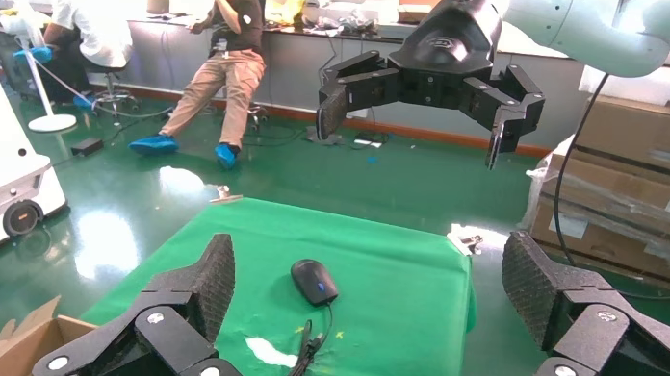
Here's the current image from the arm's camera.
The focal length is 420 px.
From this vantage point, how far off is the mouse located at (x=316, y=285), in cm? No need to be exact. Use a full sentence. Measured from the camera, the mouse located at (x=316, y=285) is 70 centimetres away.
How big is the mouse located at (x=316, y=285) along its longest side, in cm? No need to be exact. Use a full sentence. At full length, the mouse located at (x=316, y=285) measures close to 9 centimetres.
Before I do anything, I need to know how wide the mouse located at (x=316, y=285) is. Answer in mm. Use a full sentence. The width of the mouse located at (x=316, y=285) is 57 millimetres.
